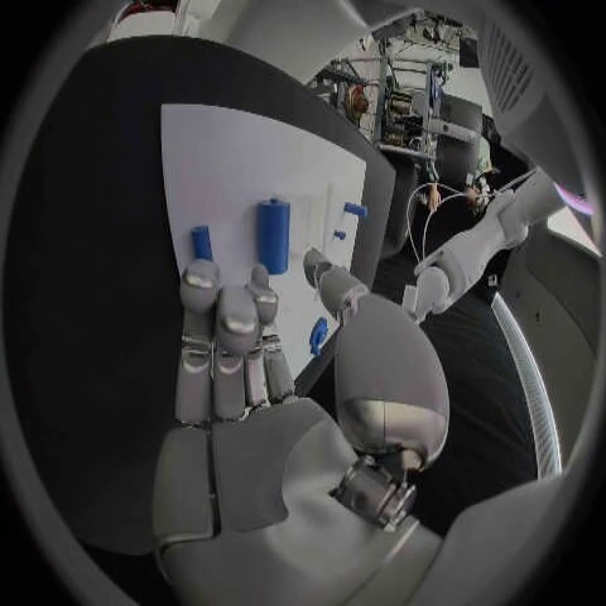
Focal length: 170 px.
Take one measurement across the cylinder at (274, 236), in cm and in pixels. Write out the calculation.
True span ≈ 3.4 cm
Edge pixels: (256, 236), (289, 236)
Apparent span = 289 - 256 = 33 px
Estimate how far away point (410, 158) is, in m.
0.945
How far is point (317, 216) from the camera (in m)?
0.246
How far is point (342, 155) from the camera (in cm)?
24.3
